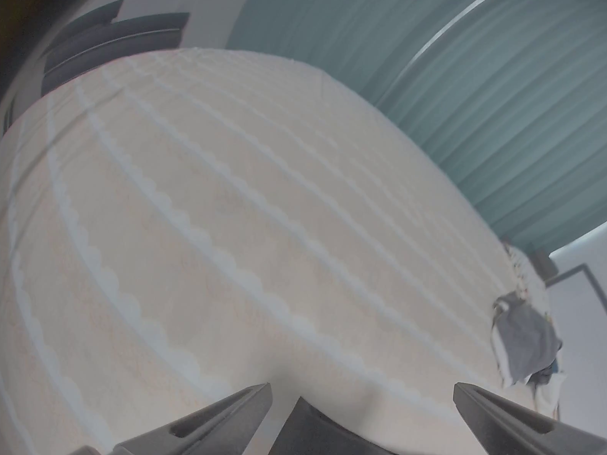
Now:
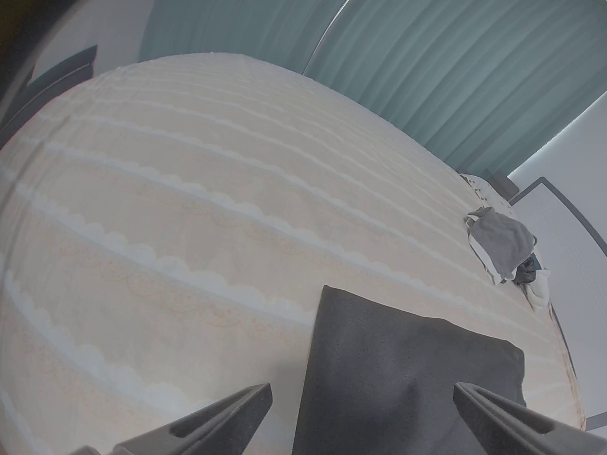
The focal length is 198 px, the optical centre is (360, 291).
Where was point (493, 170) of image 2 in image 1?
[537, 246]
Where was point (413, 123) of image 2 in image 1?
[472, 178]
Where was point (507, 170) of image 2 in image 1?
[551, 248]
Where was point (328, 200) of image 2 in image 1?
[342, 280]
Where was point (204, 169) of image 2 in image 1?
[216, 214]
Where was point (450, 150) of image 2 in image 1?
[500, 215]
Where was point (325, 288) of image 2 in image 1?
[297, 402]
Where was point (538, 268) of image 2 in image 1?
[555, 371]
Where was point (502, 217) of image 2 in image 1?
[533, 314]
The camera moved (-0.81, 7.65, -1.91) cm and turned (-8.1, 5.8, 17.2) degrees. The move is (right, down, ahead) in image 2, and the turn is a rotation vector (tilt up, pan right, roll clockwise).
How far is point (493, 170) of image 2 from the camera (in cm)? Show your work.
Same point in image 1: (537, 246)
Lens distortion: too large to triangulate
Estimated depth ≈ 135.0 cm
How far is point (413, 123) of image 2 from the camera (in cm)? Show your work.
Same point in image 1: (472, 178)
Lens distortion: too large to triangulate
Estimated depth ≈ 111.8 cm
